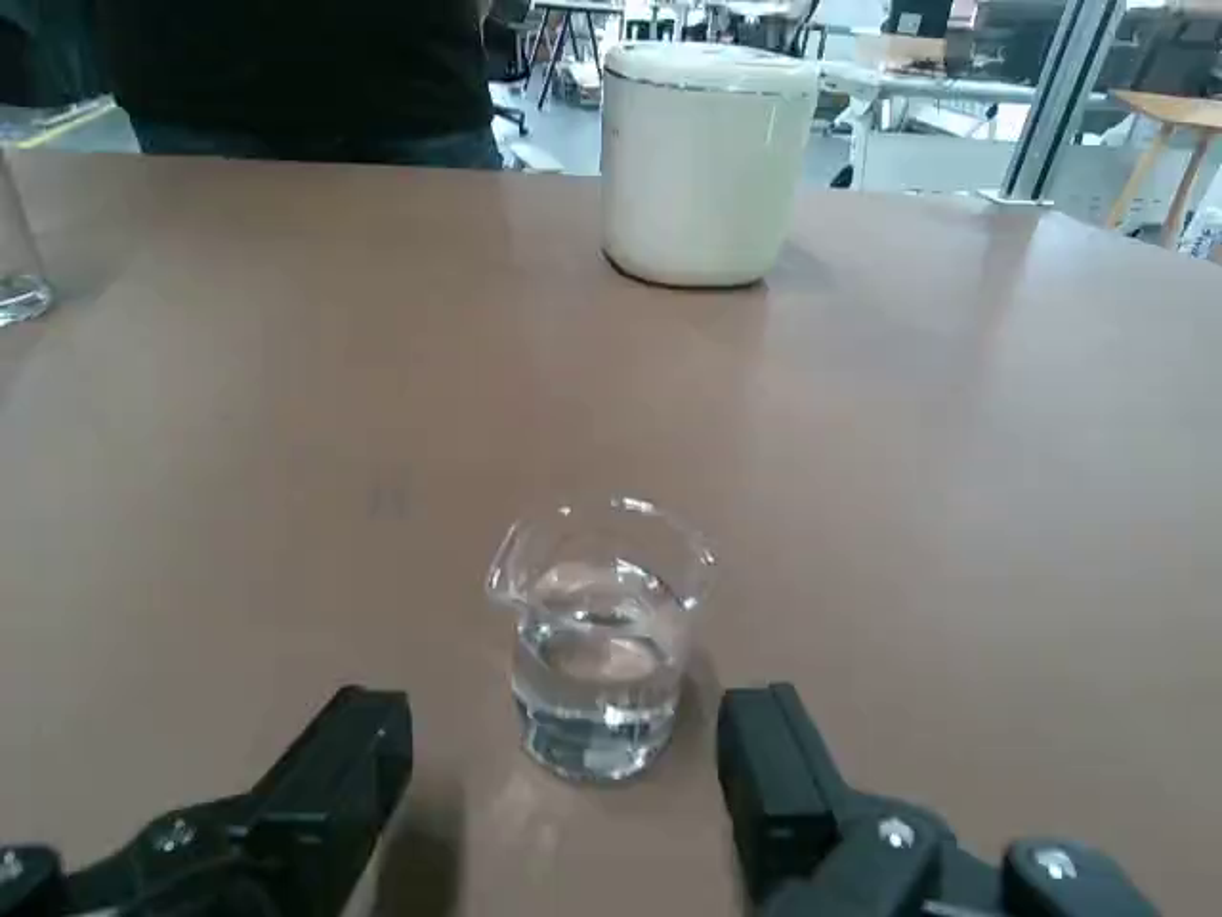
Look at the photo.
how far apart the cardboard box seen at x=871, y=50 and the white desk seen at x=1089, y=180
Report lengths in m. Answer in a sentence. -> The straight-line distance between the cardboard box seen at x=871, y=50 and the white desk seen at x=1089, y=180 is 0.945 m.
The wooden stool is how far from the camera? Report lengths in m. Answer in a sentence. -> Relative to the camera, the wooden stool sits at a depth of 2.196 m.
